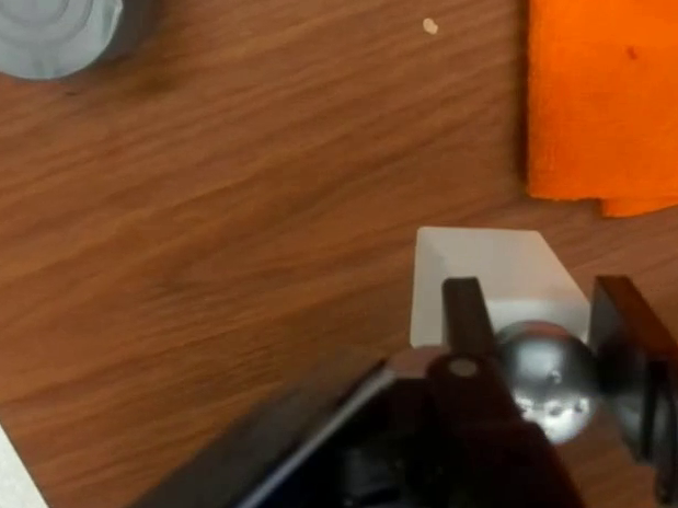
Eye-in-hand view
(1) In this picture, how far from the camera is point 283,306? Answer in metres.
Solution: 0.287 metres.
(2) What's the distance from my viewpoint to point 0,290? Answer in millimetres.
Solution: 280 millimetres.
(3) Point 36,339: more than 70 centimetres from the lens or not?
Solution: No.
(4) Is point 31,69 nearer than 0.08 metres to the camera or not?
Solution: No.
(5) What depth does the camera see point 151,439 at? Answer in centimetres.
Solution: 29.9 centimetres.
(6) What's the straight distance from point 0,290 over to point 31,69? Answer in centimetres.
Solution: 10.4 centimetres.
